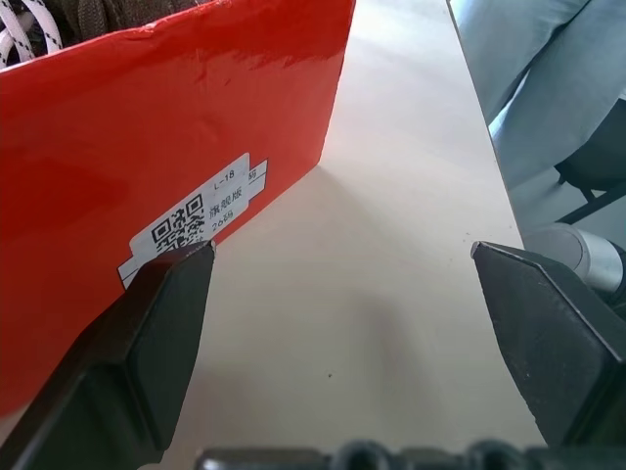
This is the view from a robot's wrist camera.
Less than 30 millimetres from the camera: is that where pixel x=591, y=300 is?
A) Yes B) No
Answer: B) No
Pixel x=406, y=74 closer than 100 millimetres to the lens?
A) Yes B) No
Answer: B) No
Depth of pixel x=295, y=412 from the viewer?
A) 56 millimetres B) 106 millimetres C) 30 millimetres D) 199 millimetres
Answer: B) 106 millimetres
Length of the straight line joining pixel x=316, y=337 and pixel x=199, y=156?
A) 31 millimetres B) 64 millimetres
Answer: B) 64 millimetres
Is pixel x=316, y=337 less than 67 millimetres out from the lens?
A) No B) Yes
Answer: A) No
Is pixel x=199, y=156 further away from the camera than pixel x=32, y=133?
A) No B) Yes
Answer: B) Yes
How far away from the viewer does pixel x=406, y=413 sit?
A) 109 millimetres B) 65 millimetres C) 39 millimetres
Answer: A) 109 millimetres
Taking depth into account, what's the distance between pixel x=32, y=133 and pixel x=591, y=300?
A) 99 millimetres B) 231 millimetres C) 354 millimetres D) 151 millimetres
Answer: A) 99 millimetres
